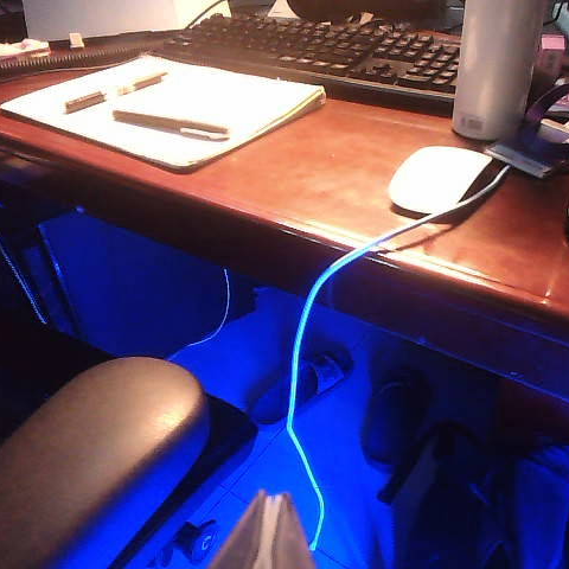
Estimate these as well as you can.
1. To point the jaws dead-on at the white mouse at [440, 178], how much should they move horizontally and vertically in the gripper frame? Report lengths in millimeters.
97 millimeters to the right, 53 millimeters down
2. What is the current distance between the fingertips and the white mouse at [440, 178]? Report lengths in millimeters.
367 millimeters
